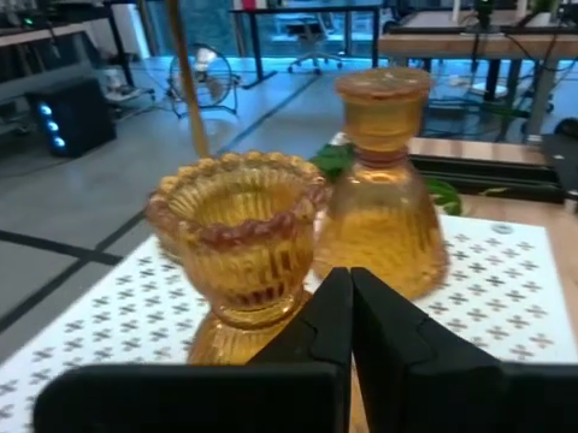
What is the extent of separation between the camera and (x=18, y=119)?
3218 millimetres

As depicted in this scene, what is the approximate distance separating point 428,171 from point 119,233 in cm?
180.8

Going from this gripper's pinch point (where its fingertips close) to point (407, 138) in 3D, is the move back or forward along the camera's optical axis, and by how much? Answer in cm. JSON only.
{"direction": "forward", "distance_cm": 5.6}

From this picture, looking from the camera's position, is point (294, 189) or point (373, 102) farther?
point (373, 102)

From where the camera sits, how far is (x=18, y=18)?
326.2cm

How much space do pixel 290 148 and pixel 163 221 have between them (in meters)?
2.671

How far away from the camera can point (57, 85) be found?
122.51 inches

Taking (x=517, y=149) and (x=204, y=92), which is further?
(x=204, y=92)

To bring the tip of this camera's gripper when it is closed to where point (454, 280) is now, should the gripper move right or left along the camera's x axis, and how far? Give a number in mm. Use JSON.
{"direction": "right", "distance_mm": 63}

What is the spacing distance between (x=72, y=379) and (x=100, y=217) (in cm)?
239.5

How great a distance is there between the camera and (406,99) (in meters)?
0.152

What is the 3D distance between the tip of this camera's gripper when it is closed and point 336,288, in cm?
2.0

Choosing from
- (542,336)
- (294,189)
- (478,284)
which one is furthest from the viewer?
(478,284)

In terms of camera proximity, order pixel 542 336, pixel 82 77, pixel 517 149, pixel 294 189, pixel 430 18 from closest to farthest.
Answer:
pixel 294 189 < pixel 542 336 < pixel 517 149 < pixel 430 18 < pixel 82 77

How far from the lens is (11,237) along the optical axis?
2.109m

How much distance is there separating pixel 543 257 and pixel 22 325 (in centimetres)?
181.7

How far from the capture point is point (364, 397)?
8.6cm

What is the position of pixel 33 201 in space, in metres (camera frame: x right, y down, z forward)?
(-1.543, -0.091, 2.451)

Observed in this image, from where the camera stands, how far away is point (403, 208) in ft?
0.574

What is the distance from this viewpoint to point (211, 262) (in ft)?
0.346

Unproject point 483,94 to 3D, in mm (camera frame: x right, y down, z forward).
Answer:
(1287, -810, 2498)

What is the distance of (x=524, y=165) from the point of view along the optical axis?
0.550 m

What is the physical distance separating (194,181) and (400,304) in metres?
0.076

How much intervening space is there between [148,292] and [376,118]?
0.448ft

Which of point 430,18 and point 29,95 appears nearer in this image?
point 430,18

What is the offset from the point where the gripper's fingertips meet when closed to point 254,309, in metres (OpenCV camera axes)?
(-0.028, 0.008, 0.009)

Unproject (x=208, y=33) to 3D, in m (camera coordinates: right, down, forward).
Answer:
(-0.951, -2.198, 4.750)
